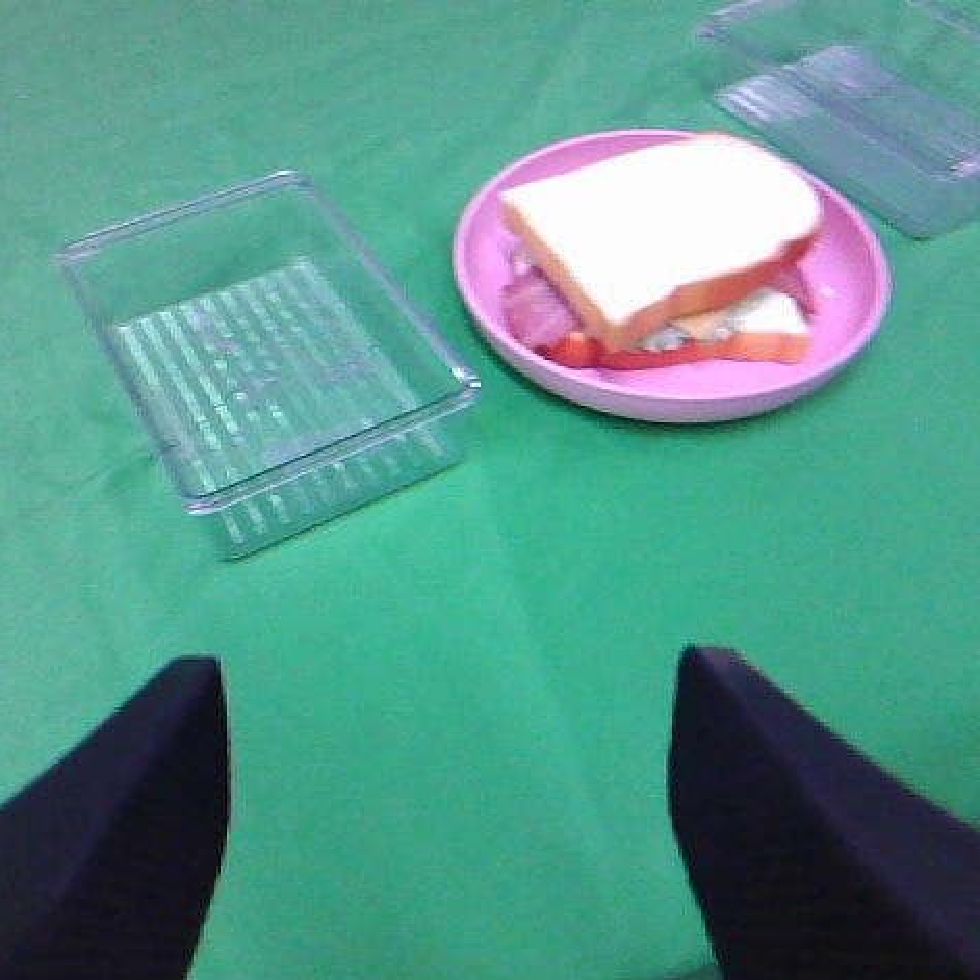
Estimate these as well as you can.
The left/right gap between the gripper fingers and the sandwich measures 10.7 cm right.
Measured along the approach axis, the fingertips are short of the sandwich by 37.7 cm.
